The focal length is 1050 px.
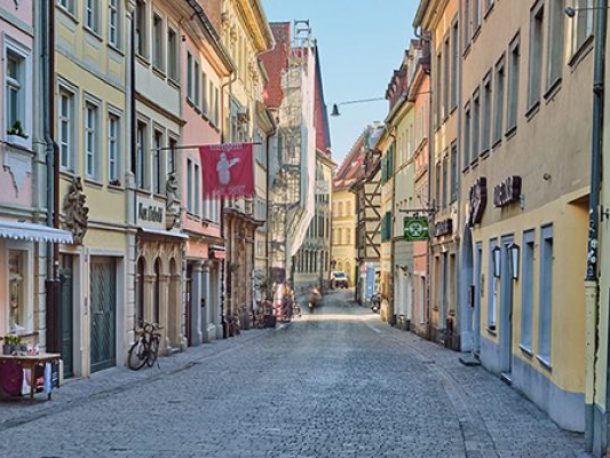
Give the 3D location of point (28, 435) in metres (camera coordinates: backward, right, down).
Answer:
(-12.21, -3.28, 2.45)

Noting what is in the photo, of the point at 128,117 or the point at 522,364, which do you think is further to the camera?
the point at 128,117

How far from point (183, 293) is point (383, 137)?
2929cm

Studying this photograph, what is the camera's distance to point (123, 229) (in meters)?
22.6

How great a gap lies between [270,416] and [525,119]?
20.5ft

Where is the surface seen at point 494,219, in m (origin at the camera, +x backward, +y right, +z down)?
(-20.48, 3.62, -0.19)

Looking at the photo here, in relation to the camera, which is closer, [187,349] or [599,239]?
[599,239]

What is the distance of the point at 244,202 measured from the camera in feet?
142

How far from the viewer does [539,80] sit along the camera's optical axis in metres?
16.2

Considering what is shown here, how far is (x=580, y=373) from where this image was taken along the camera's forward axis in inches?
520

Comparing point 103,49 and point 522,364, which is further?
point 103,49

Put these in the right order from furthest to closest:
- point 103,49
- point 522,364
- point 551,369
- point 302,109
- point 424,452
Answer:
point 302,109 > point 103,49 > point 522,364 > point 551,369 > point 424,452

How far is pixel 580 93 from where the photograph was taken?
12.7m

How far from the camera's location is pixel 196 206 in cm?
3186

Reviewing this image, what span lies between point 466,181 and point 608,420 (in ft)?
50.3

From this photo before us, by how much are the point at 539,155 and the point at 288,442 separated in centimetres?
602

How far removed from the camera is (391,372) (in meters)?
22.1

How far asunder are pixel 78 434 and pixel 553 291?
6460 mm

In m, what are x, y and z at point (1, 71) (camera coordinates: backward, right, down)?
(-15.62, -4.61, -2.40)

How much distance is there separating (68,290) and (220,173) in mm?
6232

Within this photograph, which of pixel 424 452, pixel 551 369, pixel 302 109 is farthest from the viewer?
pixel 302 109

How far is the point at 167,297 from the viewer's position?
2684cm

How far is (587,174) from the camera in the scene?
12.3 meters
